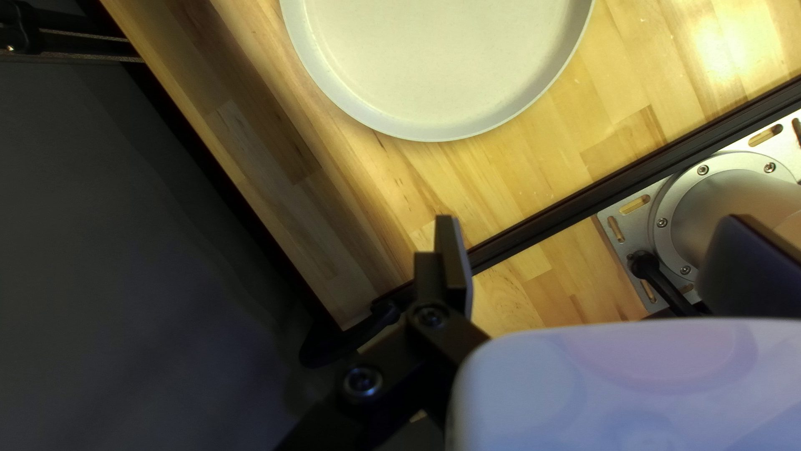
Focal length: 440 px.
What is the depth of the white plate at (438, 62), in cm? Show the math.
Actual span ≈ 21.3 cm
Edges: (307, 70), (562, 70)
Span in the image = 562 - 307 = 255 px
Distance from the camera = focal length · actual span / span in the image = 440 · 21.3 / 255 = 36.8 cm
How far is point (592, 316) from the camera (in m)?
0.456
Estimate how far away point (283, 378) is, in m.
0.471
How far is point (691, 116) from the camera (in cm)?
38.6
